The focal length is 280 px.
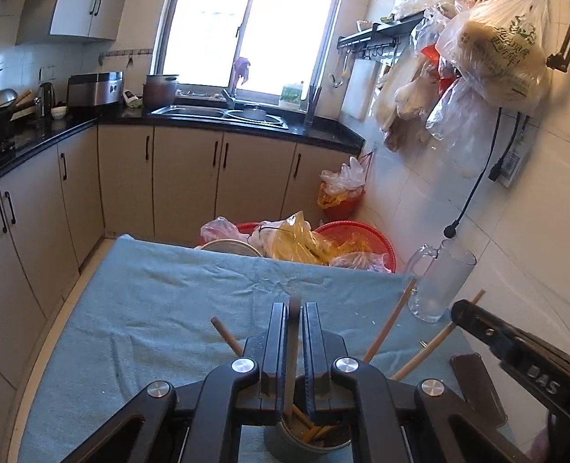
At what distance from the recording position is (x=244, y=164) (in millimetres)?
1364

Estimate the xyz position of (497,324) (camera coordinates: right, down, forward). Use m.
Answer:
(0.133, 0.058, 0.127)

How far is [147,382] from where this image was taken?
0.270 meters

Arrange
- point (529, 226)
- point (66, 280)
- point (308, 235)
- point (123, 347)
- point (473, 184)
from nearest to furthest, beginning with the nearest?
point (123, 347) < point (529, 226) < point (473, 184) < point (308, 235) < point (66, 280)

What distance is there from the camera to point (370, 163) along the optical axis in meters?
1.241

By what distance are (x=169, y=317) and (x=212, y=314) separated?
2.61 inches

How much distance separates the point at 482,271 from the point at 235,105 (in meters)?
1.593

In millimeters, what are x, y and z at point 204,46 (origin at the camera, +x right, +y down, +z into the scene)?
(-568, -1276, 1531)

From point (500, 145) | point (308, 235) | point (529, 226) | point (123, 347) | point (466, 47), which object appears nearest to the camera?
point (123, 347)

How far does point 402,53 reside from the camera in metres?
0.877

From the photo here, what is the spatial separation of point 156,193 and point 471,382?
1551 millimetres

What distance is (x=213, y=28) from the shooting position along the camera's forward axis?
146.5cm

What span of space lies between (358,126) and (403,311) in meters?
1.202

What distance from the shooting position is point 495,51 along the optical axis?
31.9cm

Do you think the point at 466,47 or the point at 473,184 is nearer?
the point at 466,47

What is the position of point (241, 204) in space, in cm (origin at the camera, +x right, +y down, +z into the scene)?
(-23.5, -14.5, 148.4)

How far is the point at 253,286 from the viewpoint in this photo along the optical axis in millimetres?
462

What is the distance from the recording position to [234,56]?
157.2 cm

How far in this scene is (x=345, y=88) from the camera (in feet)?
5.222

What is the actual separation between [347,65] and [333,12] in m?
0.456

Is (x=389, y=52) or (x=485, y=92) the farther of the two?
(x=389, y=52)

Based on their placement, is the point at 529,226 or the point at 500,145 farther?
the point at 500,145

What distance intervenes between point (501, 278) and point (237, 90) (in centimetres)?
179.4
